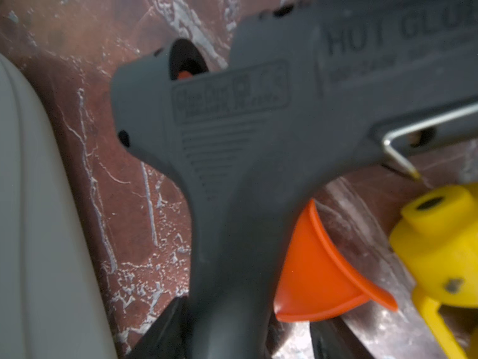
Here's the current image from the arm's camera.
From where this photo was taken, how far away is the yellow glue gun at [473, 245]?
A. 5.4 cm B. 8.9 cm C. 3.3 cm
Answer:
A
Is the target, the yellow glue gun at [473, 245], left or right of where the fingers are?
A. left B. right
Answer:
B
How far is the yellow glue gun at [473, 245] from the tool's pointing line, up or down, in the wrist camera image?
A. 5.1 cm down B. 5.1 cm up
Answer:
B
